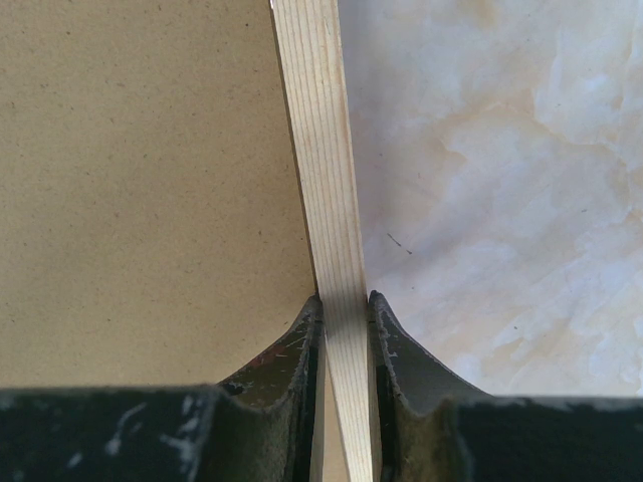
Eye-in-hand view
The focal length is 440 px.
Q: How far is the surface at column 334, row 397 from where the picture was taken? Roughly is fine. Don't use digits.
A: seven inches
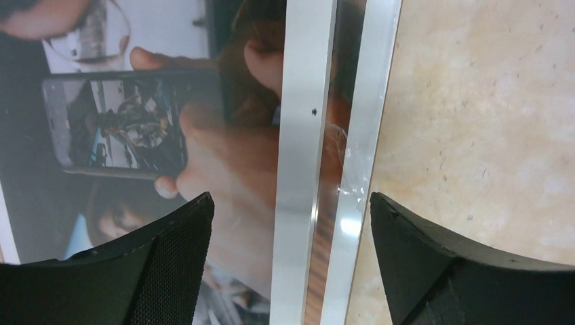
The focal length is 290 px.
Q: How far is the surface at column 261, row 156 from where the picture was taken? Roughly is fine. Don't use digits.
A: seven inches
